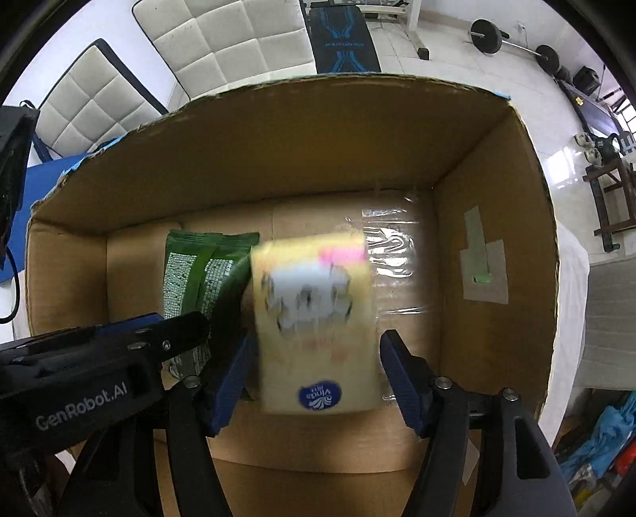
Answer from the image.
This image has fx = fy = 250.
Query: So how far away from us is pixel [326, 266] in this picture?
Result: approx. 4.7 in
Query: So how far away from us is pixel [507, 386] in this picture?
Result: approx. 3.0 in
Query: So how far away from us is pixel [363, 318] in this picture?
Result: approx. 4.5 in
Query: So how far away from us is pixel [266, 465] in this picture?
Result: approx. 6.7 in
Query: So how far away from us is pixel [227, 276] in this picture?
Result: approx. 5.5 in
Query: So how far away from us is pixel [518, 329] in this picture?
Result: approx. 3.0 in
